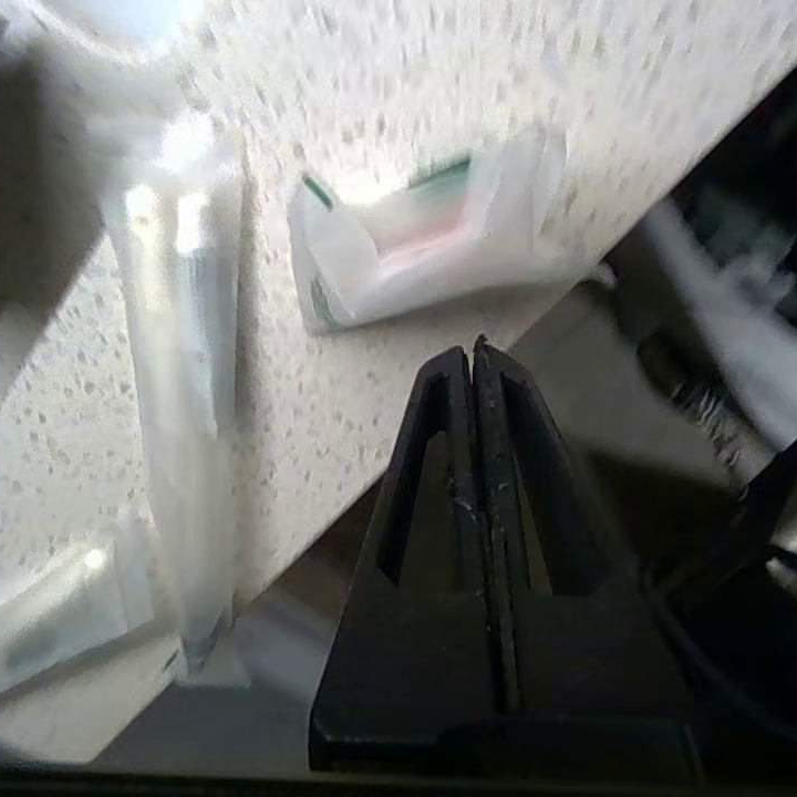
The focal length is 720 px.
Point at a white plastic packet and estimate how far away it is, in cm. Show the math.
Pixel: (393, 256)
Edges: (292, 260), (549, 203)
Span in pixels = √((549 - 292)² + (260 - 203)²) = 263 px
True span ≈ 6.6 cm
Depth = focal length · true span / span in pixels = 720 · 6.6 / 263 = 18.1 cm
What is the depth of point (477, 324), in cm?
22.7
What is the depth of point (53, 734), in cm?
35.0
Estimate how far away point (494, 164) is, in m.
0.171
